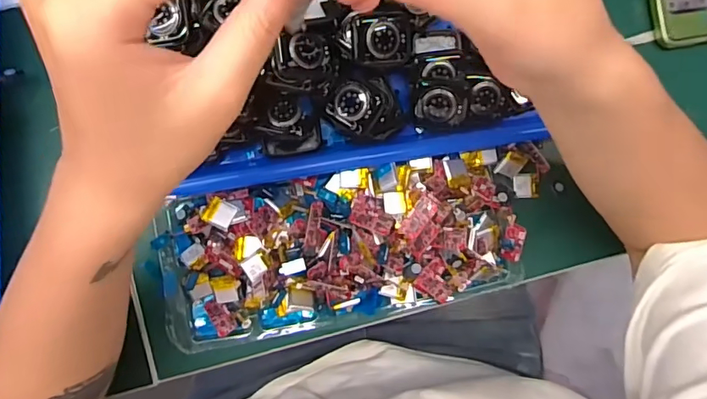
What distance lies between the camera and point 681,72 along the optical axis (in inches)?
15.88

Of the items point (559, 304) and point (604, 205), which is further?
point (559, 304)

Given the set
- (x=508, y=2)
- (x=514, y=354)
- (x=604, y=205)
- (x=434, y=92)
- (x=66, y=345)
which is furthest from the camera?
(x=514, y=354)

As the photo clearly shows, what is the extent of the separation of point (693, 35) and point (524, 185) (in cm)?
18.0

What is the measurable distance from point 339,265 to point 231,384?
10.87 inches

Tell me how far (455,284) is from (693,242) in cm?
15.2

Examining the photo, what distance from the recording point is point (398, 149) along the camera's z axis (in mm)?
368

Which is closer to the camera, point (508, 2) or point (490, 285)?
point (508, 2)

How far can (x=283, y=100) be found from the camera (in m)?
0.34

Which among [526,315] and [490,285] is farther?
[526,315]

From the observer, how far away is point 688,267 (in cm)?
29.4

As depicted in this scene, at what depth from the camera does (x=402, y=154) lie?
366 millimetres

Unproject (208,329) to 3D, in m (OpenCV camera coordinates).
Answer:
(-0.110, 0.098, 0.374)

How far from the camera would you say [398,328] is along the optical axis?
0.57 meters

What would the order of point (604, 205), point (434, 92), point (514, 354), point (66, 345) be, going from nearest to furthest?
point (66, 345) → point (604, 205) → point (434, 92) → point (514, 354)

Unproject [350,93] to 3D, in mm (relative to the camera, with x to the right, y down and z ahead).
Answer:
(-2, -73, 342)

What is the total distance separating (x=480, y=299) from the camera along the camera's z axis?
1.861 feet

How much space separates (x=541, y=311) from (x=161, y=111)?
2.351 ft

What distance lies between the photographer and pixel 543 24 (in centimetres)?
17.3

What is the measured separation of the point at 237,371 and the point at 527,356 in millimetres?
332

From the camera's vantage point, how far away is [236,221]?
348mm

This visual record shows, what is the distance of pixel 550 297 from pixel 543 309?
21 millimetres

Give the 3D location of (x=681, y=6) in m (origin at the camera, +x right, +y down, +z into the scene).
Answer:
(0.258, -0.152, 0.391)
